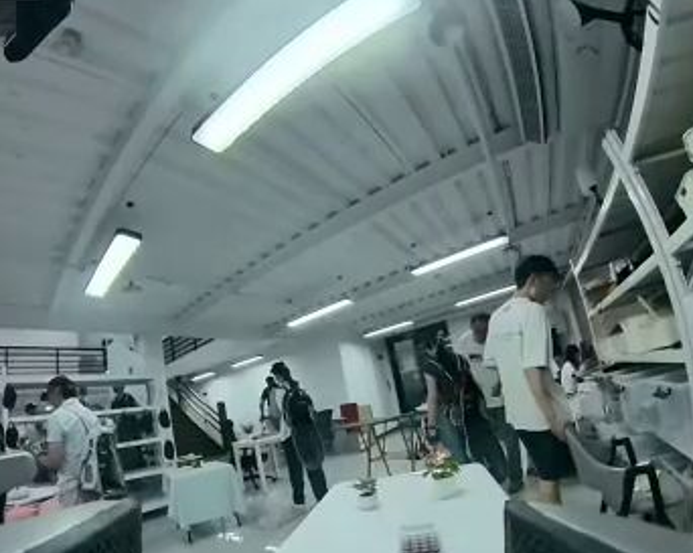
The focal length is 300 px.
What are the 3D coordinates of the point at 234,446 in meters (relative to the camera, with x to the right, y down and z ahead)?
(-1.610, 2.390, 3.722)

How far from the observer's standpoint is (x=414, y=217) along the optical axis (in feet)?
11.675

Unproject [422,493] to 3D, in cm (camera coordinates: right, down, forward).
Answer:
(27.3, 69.5, 83.6)

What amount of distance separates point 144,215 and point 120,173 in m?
0.806

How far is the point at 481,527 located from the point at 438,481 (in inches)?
9.52

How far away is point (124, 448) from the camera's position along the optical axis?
9.362 ft

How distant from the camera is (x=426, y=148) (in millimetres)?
2563

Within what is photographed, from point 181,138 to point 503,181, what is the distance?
292.9 cm

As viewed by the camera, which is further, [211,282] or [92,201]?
[211,282]

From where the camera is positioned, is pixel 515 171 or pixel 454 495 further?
pixel 515 171

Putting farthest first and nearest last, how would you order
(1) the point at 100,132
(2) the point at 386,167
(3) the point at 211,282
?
(3) the point at 211,282 > (2) the point at 386,167 > (1) the point at 100,132

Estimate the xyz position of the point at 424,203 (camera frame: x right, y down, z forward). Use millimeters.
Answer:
(821, -784, 3329)

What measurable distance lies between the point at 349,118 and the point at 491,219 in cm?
250.9

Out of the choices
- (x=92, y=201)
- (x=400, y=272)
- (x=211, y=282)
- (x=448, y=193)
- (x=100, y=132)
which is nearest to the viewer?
(x=100, y=132)

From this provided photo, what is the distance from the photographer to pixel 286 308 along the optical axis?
500.3cm

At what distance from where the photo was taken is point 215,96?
1690 mm

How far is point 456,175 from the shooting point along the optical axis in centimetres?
258.6

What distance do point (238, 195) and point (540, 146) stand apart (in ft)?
8.949

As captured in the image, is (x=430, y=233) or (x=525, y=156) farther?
(x=430, y=233)

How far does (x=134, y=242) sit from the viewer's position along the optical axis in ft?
6.770

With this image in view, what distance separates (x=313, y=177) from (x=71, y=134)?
5.843ft

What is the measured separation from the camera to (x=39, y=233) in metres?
2.010

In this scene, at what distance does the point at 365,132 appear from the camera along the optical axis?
90.09 inches
